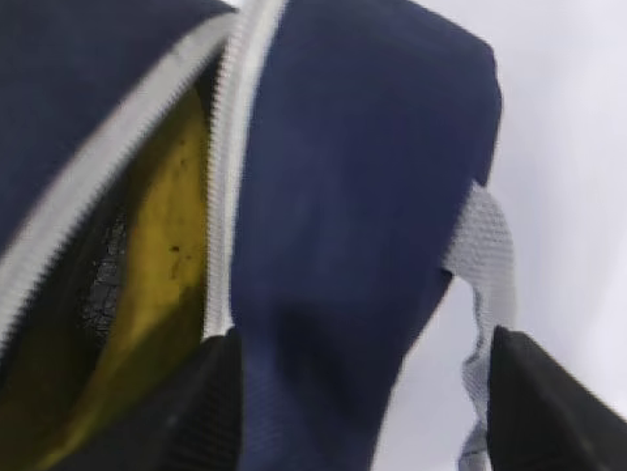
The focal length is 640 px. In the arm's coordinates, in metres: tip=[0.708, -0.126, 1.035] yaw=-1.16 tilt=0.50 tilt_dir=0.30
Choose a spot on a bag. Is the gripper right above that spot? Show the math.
Bag: pixel (156, 428)
Going straight down, the gripper lands at: (330, 318)
Offset right in the image ≈ -0.030 m
Offset up in the image ≈ -0.001 m
Image right, in the arm's axes = (cos(yaw), sin(yaw)) = (cos(-1.16), sin(-1.16)) = (0.399, -0.917)
Image up, in the arm's axes = (-sin(yaw), cos(yaw)) = (0.917, 0.399)
Move = offset right × image right + offset up × image up = -0.030 × (0.399, -0.917) + (-0.001) × (0.917, 0.399) = (-0.013, 0.027) m
New position = tip + move = (0.708, -0.126) + (-0.013, 0.027) = (0.695, -0.099) m
Distance to move = √((-0.013)² + 0.027²) = 0.030 m
Lined up (within 0.02 m)? 0.030 ≥ 0.02, so no
